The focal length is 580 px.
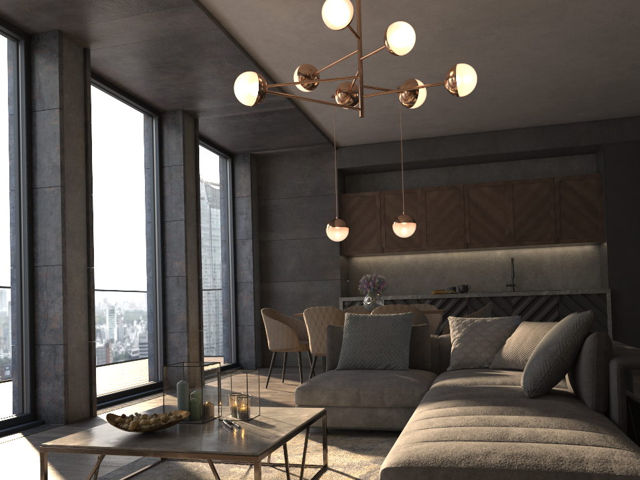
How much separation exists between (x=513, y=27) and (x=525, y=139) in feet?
9.68

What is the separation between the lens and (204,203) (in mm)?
7486

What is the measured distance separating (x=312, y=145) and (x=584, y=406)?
19.6 ft

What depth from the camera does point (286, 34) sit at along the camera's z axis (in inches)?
194

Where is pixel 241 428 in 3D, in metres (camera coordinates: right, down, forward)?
(-0.34, 0.81, 2.46)

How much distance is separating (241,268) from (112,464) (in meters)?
5.11

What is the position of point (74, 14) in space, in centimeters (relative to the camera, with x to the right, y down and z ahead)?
(-178, -163, 441)

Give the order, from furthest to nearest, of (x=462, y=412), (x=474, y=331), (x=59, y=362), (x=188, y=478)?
(x=59, y=362) > (x=474, y=331) > (x=188, y=478) > (x=462, y=412)

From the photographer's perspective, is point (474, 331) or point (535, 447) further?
point (474, 331)

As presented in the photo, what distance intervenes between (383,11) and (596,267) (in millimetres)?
4886

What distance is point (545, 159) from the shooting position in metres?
8.01

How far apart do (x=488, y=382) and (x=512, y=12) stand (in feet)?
9.56

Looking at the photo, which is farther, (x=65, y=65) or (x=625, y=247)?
(x=625, y=247)

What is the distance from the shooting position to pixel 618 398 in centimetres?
239

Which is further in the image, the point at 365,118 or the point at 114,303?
the point at 365,118

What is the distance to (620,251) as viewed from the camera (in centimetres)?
717

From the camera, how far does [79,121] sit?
482 centimetres

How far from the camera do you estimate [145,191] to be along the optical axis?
6183mm

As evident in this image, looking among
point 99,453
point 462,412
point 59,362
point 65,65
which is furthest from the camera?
point 65,65

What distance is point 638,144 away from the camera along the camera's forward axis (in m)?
7.25

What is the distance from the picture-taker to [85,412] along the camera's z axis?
4565 mm

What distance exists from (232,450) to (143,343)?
4131 millimetres

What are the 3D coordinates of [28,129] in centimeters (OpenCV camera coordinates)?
(-224, -84, 458)
